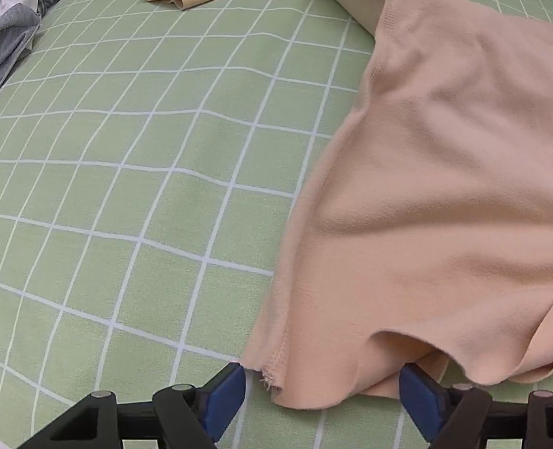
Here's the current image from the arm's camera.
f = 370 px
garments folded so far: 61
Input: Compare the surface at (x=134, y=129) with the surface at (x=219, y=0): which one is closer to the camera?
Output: the surface at (x=134, y=129)
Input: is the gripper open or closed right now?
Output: it's open
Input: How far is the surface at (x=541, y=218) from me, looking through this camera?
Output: 0.190 m
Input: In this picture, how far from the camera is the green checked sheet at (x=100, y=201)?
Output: 0.219 m
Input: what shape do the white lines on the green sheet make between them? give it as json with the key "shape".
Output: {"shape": "square"}
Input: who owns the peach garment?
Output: the photo can't show who it belongs to.
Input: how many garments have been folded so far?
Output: 61 garments
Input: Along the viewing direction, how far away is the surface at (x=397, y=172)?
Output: 0.199 m
